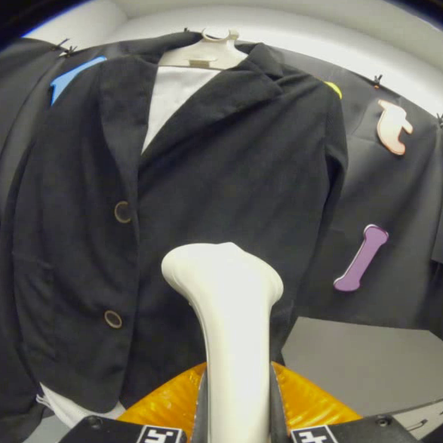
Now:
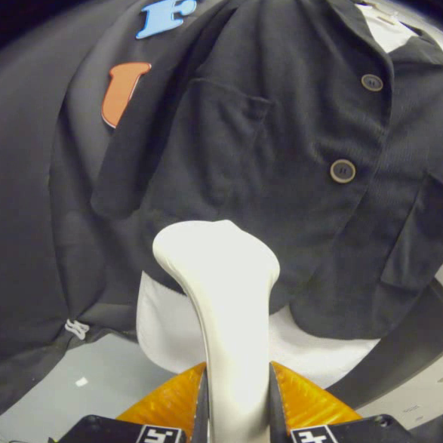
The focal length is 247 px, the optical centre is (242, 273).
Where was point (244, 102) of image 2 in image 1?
[38, 269]
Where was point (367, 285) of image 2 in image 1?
hidden
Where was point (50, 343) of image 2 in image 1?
[27, 412]
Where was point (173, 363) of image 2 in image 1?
hidden
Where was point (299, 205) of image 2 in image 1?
[93, 342]
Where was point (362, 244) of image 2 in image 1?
[155, 364]
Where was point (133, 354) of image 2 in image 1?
hidden
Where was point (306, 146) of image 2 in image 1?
[79, 299]
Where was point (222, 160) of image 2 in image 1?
[41, 314]
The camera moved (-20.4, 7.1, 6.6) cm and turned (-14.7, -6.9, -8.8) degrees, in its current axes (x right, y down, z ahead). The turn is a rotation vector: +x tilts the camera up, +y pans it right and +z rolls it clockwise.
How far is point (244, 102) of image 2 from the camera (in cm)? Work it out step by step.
In image 1: (38, 269)
Lens distortion: too large to triangulate
Estimated depth: about 16.3 cm
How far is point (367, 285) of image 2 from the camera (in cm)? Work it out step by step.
In image 1: hidden, so can't triangulate
Estimated depth: about 25.1 cm
